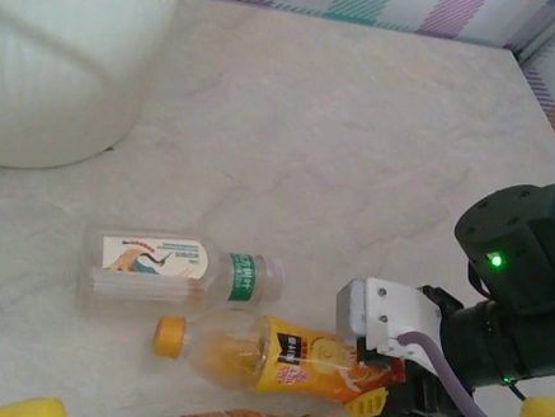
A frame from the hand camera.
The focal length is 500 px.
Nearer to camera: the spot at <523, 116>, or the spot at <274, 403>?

The spot at <274, 403> is nearer.

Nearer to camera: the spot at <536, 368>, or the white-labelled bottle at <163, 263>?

The spot at <536, 368> is nearer.

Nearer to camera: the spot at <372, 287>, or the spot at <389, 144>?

The spot at <372, 287> is nearer.

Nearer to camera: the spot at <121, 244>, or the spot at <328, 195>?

The spot at <121, 244> is nearer.

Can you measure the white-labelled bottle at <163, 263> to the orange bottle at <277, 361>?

About 11.1 centimetres, straight-line.

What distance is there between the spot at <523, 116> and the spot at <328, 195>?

Roughly 44.0 centimetres in a straight line.

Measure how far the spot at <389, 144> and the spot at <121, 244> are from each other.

It comes to 38.3 centimetres.

